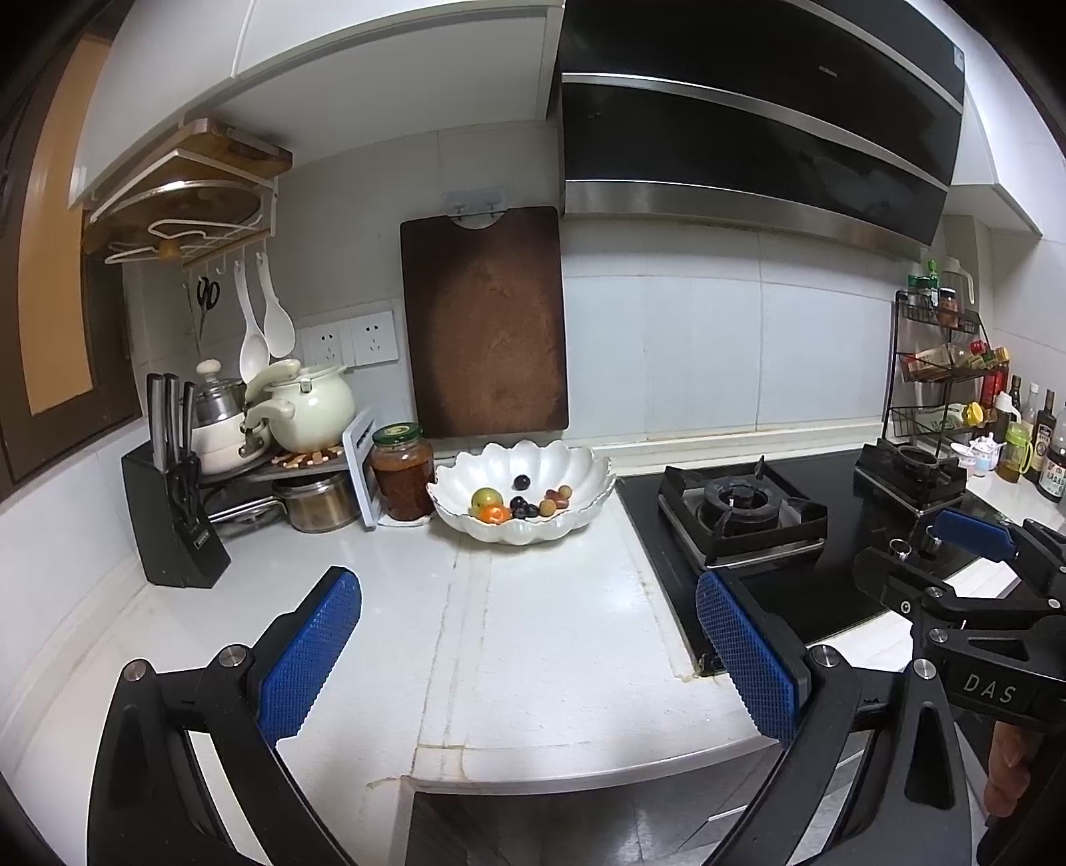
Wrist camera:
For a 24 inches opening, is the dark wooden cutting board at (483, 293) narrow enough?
Yes
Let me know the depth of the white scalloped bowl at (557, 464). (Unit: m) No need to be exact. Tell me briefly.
The white scalloped bowl at (557, 464) has a depth from the camera of 0.73 meters.
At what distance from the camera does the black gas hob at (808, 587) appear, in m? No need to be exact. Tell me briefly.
The camera sees the black gas hob at (808, 587) at a depth of 0.40 meters.
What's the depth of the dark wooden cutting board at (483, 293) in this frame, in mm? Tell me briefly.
From the lens, the dark wooden cutting board at (483, 293) is about 642 millimeters away.
